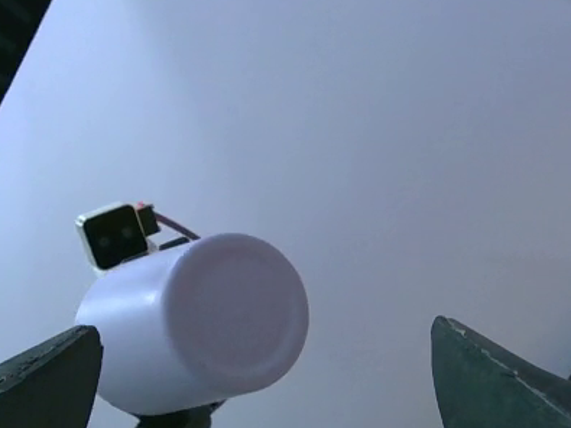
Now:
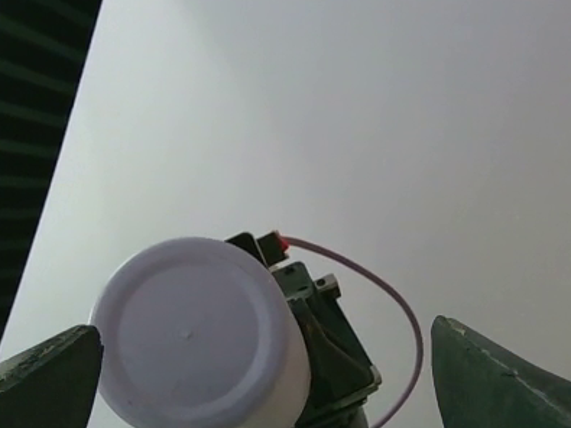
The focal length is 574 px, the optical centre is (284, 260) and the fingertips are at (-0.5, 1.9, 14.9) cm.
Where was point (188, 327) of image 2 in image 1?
[242, 309]
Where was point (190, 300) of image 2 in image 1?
[244, 282]
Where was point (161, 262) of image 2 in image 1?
[227, 250]
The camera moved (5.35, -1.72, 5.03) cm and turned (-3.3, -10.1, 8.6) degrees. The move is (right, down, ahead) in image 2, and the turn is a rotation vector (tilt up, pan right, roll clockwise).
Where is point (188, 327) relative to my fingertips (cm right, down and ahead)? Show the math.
In image 1: (242, 309)
Lens distortion: small
Without the rotation = (242, 309) rotated by (3.3, 10.1, -8.6) degrees = (348, 274)
Disparity in x = 348 - 188 = 160 px
Pixels from centre = 348 - 284 = 64 px
Depth = (focal length · move right - pixels from centre · move ahead) / disparity = (574 · 5.35 - 64 · 5.03) / 160 = (3070.9 - 321.92) / 160 = 2748.98 / 160 = 17.2 cm
Right of the camera = (x - centre x) · depth / focal length = (188 - 284) · 17.2 / 574 = -2.9 cm
Down from the camera = (y - centre y) · depth / focal length = (327 - 260) · 17.2 / 574 = 2.0 cm
Offset = (right, down, depth) - fingertips = (-2.9, 2.0, 17.2) - (-0.5, 1.9, 14.9) = (-2.4, 0.1, 2.3) cm
Is that point where the fingertips would close? maybe
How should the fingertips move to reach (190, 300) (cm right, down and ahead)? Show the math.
In image 1: (244, 282)
Lens distortion: small
Without the rotation = (244, 282) rotated by (3.3, 10.1, -8.6) degrees = (346, 247)
Disparity in x = 346 - 190 = 156 px
Pixels from centre = 346 - 284 = 62 px
Depth = (focal length · move right - pixels from centre · move ahead) / disparity = (574 · 5.35 - 62 · 5.03) / 156 = (3070.9 - 311.86) / 156 = 2759.04 / 156 = 17.7 cm
Right of the camera = (x - centre x) · depth / focal length = (190 - 284) · 17.7 / 574 = -2.9 cm
Down from the camera = (y - centre y) · depth / focal length = (300 - 260) · 17.7 / 574 = 1.2 cm
Offset = (right, down, depth) - fingertips = (-2.9, 1.2, 17.7) - (-0.5, 1.9, 14.9) = (-2.4, -0.7, 2.8) cm
Is that point where the fingertips would close? no
